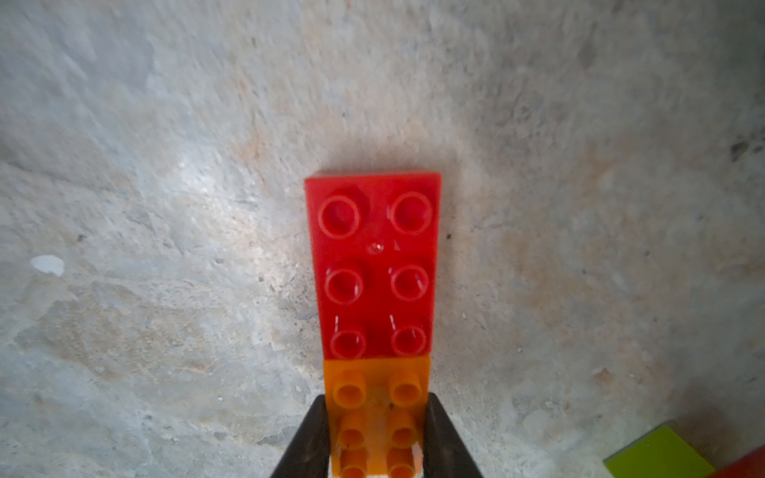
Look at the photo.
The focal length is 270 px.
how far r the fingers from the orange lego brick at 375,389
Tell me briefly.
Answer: The distance from the fingertips to the orange lego brick at 375,389 is 19 millimeters.
